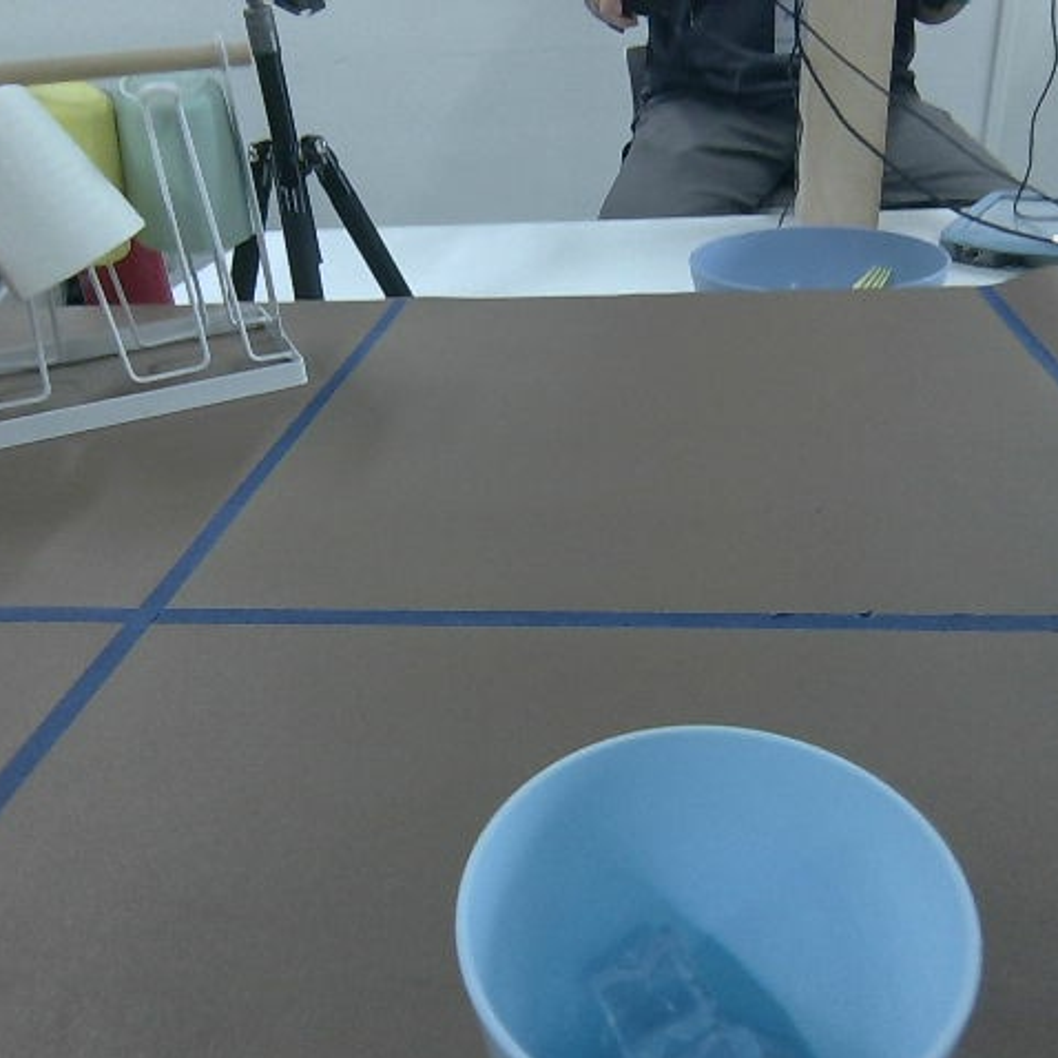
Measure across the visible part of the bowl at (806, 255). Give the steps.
Real size ~ 19.7 cm
Opposite edges: (691, 261), (945, 254)
Size in pixels = sqrt((945 - 691)**2 + (261 - 254)**2) = 254 px
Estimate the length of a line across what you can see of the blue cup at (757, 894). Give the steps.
Real size ~ 7.7 cm
Opposite edges: (459, 894), (970, 894)
Size in pixels = 970 - 459 = 511 px
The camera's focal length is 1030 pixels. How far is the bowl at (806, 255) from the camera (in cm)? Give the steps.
Distance from the camera = focal length * real size / size in pixels = 1030 * 19.7 / 254 = 79.9 cm
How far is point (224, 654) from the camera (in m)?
0.362
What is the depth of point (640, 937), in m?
0.195
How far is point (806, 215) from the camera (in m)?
1.266
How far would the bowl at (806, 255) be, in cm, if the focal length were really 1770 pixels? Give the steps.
Distance from the camera = focal length * real size / size in pixels = 1770 * 19.7 / 254 = 137.3 cm
